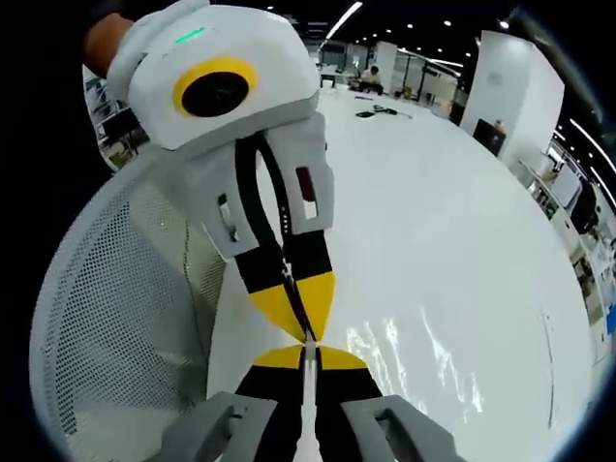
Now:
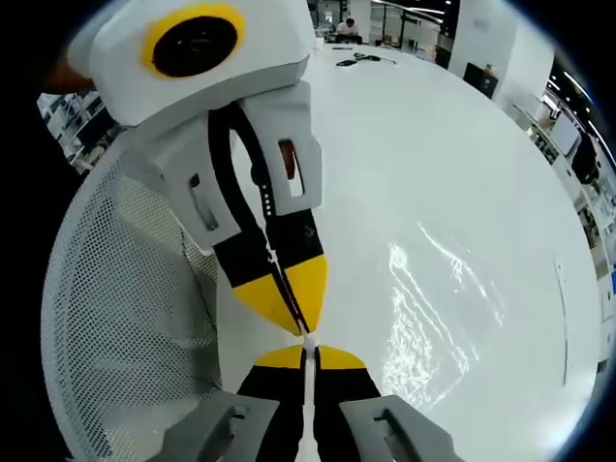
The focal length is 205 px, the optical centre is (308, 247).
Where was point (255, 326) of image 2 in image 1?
[259, 335]
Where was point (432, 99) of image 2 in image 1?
[441, 152]
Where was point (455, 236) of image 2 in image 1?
[451, 275]
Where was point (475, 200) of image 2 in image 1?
[471, 245]
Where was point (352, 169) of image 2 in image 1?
[363, 209]
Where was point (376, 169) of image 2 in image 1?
[384, 211]
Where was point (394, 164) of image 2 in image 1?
[401, 208]
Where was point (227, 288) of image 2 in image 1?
[237, 297]
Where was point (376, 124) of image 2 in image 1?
[387, 172]
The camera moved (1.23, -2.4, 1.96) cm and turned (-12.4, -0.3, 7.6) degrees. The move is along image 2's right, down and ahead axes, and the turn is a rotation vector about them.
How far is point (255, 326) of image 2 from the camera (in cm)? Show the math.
In image 1: (259, 335)
Lens distortion: too large to triangulate
Depth by eye ~ 17.8 cm
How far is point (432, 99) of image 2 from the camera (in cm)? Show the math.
In image 1: (441, 152)
Lens distortion: too large to triangulate
Depth by eye ~ 38.6 cm
